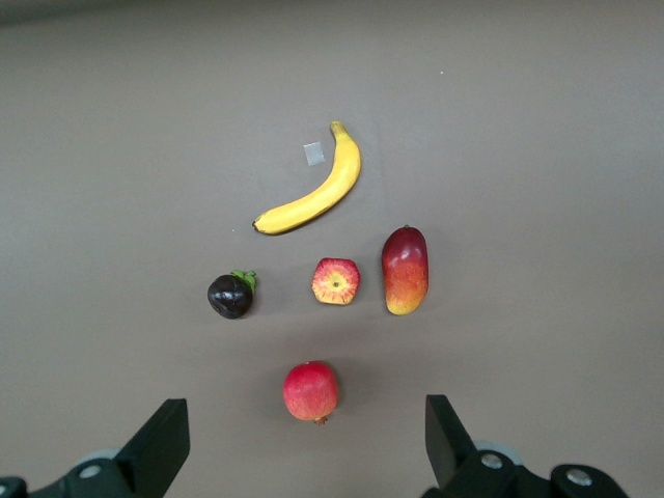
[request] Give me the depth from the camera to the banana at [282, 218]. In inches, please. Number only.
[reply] 21.9
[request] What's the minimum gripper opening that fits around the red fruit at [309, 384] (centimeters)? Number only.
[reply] 7.3
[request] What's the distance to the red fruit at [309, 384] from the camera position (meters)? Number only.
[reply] 0.534
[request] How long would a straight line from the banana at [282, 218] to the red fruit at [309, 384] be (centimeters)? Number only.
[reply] 22.7
